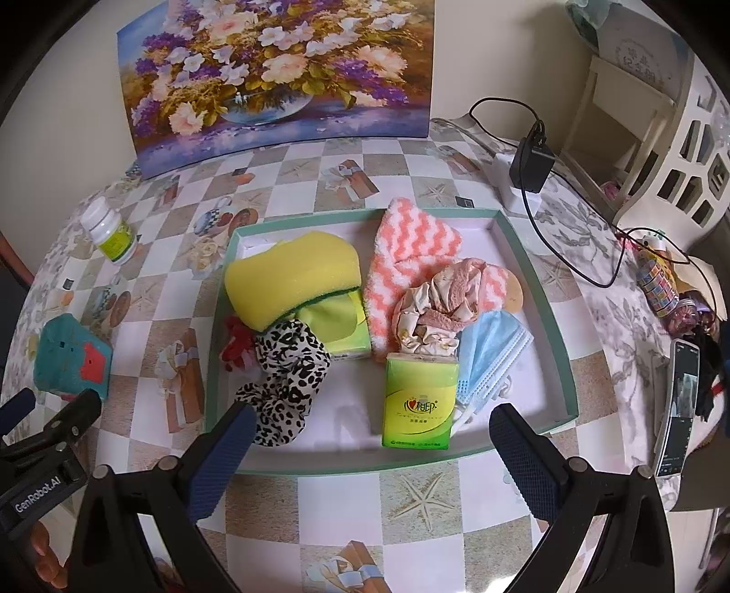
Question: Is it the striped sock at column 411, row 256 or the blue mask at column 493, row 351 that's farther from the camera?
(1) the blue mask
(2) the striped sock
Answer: 2

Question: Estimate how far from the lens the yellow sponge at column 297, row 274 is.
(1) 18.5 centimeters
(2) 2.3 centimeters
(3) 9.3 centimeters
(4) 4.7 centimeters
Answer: 1

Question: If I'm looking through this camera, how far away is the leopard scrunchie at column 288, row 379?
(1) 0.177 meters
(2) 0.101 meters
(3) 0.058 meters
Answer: 1

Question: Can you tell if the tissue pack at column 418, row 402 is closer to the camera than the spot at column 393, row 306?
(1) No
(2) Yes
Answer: 2

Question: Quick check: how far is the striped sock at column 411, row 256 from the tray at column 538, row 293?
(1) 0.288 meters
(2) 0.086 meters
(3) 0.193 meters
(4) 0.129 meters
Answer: 4

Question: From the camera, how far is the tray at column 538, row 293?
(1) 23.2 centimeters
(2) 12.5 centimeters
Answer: 1

